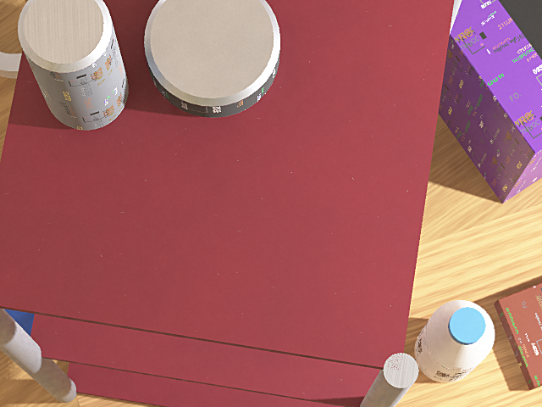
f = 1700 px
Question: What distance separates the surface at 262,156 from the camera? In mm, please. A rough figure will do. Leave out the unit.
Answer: 1080

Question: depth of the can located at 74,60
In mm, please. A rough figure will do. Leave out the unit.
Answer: 953

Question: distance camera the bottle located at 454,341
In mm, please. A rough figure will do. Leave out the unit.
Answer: 1429

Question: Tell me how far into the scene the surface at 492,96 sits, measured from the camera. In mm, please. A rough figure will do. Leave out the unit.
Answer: 1432

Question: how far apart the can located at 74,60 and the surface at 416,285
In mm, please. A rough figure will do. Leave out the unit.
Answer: 702

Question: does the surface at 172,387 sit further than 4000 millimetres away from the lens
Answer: No

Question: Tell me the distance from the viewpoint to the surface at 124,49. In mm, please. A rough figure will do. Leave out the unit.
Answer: 1094

